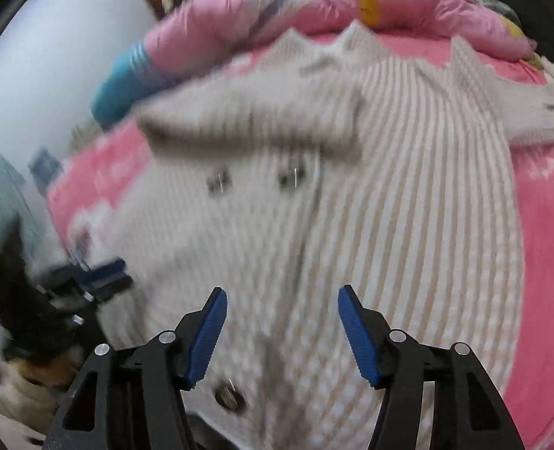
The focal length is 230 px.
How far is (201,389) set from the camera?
0.433 feet

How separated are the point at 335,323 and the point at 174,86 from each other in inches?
32.52

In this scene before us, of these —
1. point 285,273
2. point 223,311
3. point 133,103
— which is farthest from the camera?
point 133,103

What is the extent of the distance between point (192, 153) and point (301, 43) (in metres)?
0.32

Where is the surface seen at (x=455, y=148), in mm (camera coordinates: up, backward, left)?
(71, -154, -157)

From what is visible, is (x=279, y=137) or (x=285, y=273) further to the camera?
(x=279, y=137)

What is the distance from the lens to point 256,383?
0.12 metres

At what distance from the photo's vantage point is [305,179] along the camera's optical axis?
0.613 ft

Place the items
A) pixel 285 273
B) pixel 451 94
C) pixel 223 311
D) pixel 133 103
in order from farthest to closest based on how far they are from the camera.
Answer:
pixel 133 103 → pixel 451 94 → pixel 285 273 → pixel 223 311

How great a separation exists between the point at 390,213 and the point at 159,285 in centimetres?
20.2

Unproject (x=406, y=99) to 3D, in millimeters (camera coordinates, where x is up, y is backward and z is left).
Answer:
(147, -209, -146)

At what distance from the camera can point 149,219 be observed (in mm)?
241

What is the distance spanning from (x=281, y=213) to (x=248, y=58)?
22.41 inches

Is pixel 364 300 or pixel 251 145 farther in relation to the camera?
pixel 251 145

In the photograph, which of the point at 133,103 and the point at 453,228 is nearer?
the point at 453,228

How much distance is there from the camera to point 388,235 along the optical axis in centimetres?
14.2

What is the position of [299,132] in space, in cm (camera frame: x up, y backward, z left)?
(9.0, -21.2, -2.2)

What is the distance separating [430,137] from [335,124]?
0.306 ft

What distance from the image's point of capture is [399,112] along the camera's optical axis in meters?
0.20

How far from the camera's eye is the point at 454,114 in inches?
6.70

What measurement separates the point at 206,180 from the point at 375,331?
0.699 ft

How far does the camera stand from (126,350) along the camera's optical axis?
0.226ft

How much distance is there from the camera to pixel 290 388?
11.7cm
